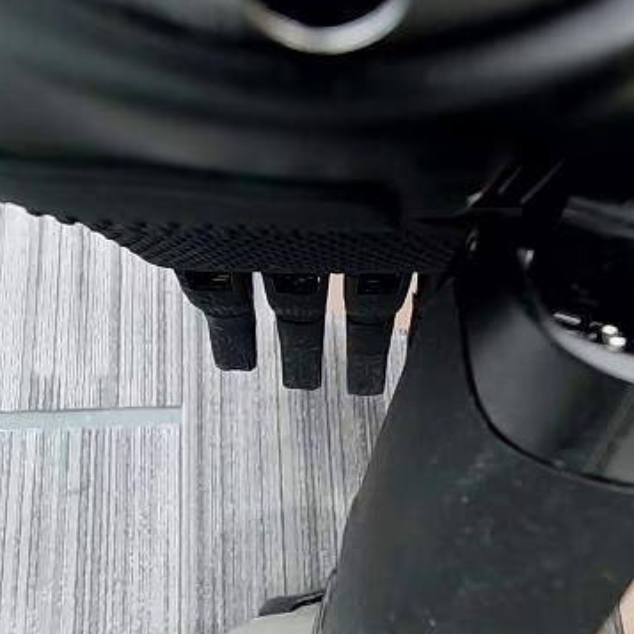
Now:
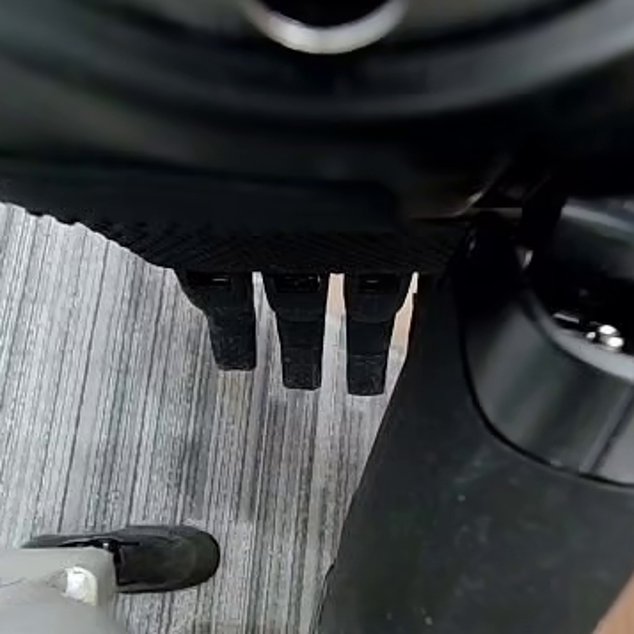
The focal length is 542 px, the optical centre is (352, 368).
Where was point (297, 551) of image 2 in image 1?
hidden
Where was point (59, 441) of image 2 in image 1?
[271, 514]
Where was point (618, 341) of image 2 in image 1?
on the gripper
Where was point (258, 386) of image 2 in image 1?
hidden
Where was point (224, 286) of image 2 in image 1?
on the gripper
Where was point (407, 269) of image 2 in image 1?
on the gripper
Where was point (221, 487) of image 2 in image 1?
hidden
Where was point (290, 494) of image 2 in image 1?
hidden
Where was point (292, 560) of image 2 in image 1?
hidden
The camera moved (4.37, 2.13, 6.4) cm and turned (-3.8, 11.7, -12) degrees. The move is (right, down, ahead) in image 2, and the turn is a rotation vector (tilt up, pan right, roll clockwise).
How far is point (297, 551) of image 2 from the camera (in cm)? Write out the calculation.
Match in image 1: hidden, so can't triangulate
Depth by eye ≈ 60.6 cm
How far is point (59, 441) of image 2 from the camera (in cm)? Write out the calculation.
Match in image 1: (271, 514)
Lens distortion: small
Without the rotation = (271, 514) rotated by (3.8, -11.7, 12) degrees = (129, 451)
Parallax in x = 129 - 59 = 70 px
Pixels from centre = 129 - 352 = -223 px
Depth = (focal length · move right - pixels from centre · move ahead) / parallax = (542 · 4.37 - (-223) · 6.4) / 70 = (2368.54 - (-1427.2)) / 70 = 3795.74 / 70 = 54.2 cm
